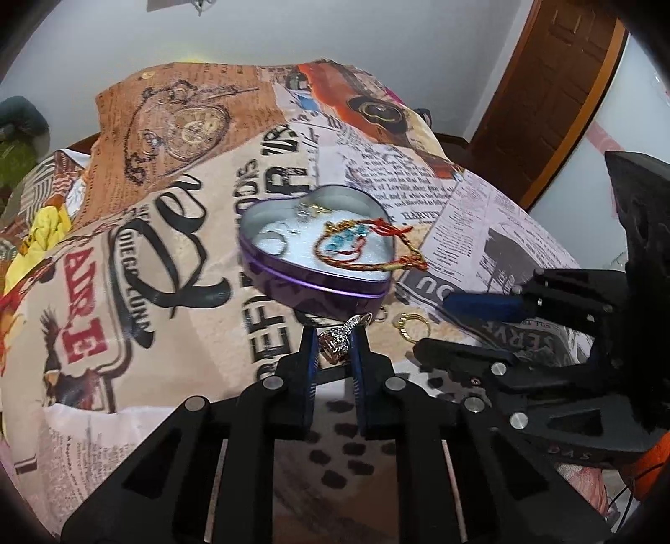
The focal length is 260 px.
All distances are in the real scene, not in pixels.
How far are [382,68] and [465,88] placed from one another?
771 mm

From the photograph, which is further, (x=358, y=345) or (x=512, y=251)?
(x=512, y=251)

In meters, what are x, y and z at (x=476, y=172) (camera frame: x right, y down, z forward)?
(1.166, -0.808, 1.793)

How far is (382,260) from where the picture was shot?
0.14m

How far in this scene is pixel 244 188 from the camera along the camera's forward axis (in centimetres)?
19.8

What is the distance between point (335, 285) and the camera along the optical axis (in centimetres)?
12.8

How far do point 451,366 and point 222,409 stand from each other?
0.10 meters

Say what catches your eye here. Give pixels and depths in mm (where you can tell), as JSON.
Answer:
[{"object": "brown panelled wooden door", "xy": [549, 87]}, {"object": "newspaper-and-pocket-watch print cover", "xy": [167, 234], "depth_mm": 179}, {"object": "plain white wall", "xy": [292, 37]}]

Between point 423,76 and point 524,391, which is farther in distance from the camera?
point 423,76

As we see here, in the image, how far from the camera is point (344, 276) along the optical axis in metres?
0.12

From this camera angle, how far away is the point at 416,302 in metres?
0.17

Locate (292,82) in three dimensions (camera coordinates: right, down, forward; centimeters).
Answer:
(-11.4, -48.7, 53.4)

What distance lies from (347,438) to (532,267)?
0.24 meters

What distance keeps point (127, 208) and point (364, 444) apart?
409 millimetres

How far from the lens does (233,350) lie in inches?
5.06

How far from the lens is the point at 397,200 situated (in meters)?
0.24

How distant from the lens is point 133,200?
0.982 feet

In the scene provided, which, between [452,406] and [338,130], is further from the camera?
[338,130]
